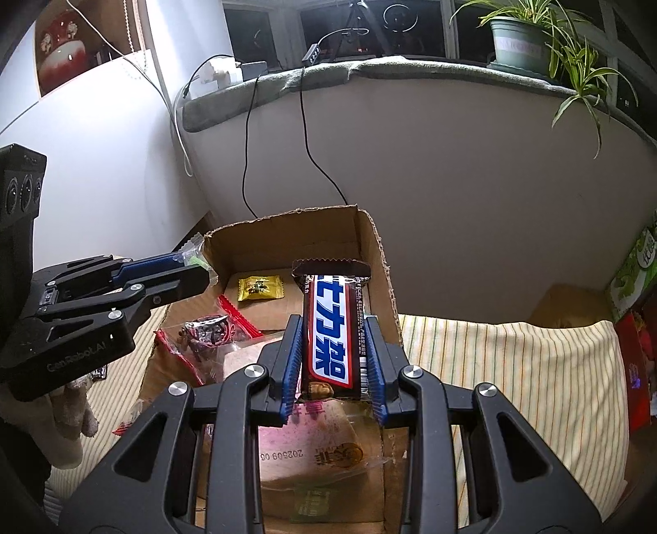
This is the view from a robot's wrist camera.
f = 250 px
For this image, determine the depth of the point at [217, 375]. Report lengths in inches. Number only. 6.4
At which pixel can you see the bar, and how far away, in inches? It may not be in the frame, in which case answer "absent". [333, 329], 4.1 inches
